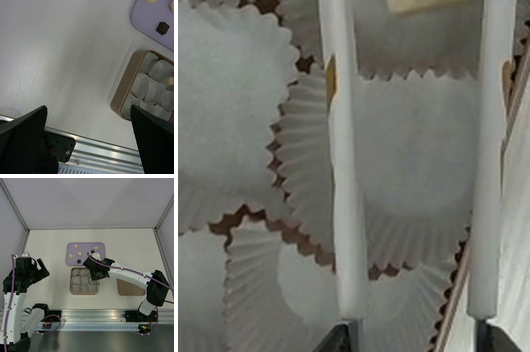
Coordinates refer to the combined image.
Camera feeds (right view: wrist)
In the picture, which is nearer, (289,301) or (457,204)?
(457,204)

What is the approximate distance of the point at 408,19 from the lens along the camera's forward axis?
215mm

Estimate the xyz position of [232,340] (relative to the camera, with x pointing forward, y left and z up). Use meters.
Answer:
(0.235, 0.039, -0.054)

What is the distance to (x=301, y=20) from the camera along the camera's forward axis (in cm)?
21.0

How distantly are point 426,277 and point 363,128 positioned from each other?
5.4cm

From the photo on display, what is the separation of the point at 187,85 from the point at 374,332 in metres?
0.101

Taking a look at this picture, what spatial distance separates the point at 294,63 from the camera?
209mm

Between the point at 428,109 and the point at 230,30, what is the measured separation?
66mm

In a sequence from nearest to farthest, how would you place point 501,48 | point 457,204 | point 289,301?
point 501,48
point 457,204
point 289,301

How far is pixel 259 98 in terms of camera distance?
0.241 metres

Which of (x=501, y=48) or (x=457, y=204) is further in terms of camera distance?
(x=457, y=204)

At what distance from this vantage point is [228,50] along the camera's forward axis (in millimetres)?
237

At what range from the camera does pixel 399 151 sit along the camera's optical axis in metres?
0.240

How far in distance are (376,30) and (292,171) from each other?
4.9cm

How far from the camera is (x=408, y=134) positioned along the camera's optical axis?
9.38 inches

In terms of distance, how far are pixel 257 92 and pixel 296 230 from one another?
49mm

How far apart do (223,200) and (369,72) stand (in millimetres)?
64

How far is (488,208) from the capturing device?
13.8cm

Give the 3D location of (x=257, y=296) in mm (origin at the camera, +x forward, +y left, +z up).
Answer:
(242, 32, -41)

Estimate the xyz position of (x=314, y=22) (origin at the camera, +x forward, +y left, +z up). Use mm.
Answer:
(211, 11, 43)

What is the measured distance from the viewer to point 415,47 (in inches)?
8.33

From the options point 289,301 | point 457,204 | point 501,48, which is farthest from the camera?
point 289,301
